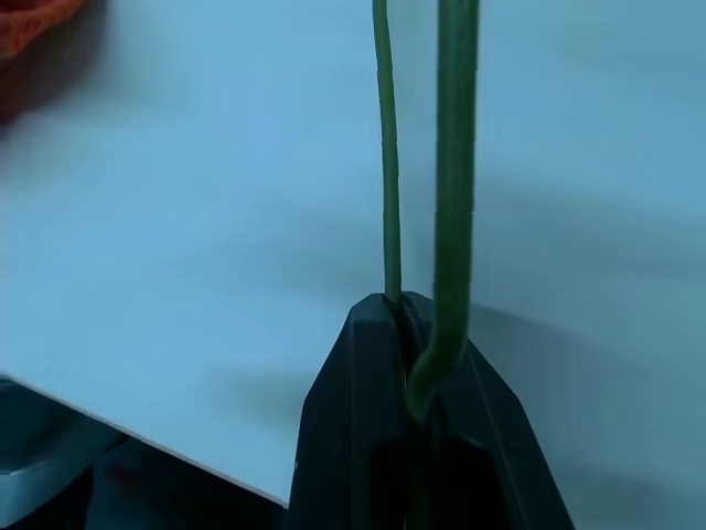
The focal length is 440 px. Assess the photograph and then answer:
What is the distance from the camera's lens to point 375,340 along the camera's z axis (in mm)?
72

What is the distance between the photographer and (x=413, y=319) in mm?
79

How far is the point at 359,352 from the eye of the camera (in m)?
0.070

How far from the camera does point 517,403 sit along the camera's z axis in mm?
67

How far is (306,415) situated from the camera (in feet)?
0.213

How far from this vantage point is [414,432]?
2.51 inches
